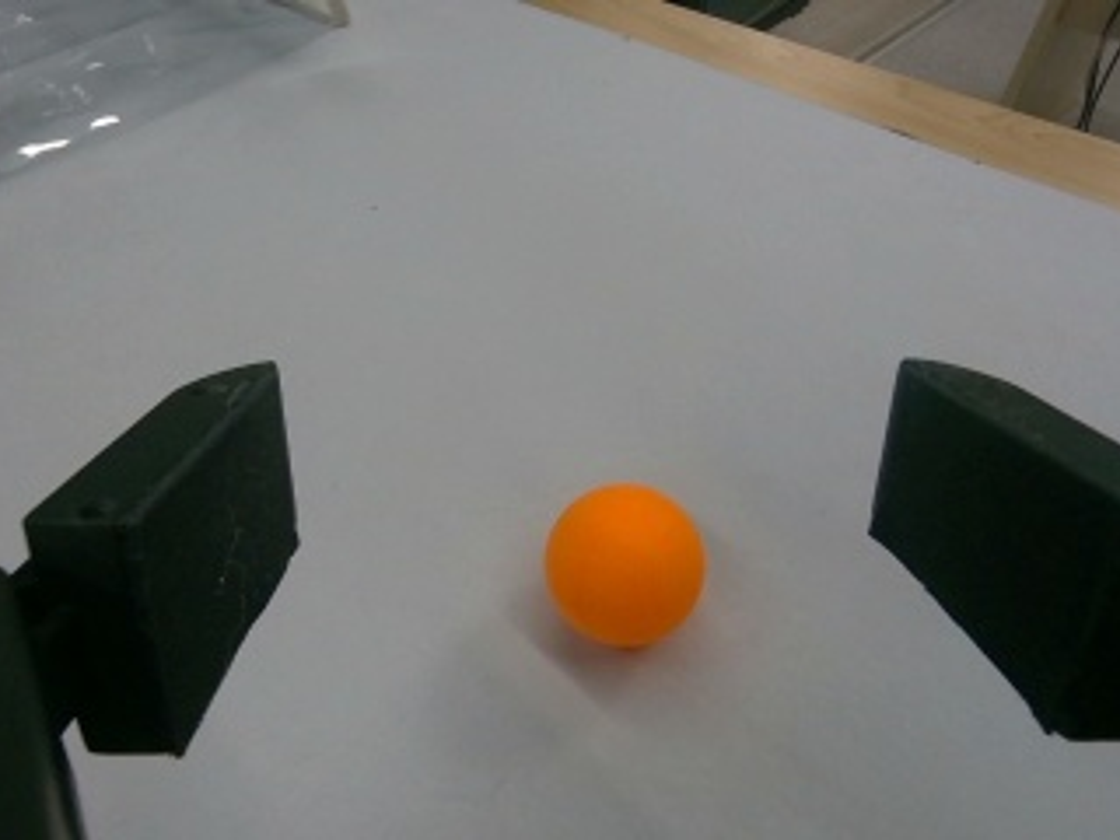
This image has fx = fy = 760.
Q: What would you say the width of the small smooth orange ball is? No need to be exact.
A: about 0.04 metres
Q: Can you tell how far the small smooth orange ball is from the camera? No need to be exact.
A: about 0.18 metres
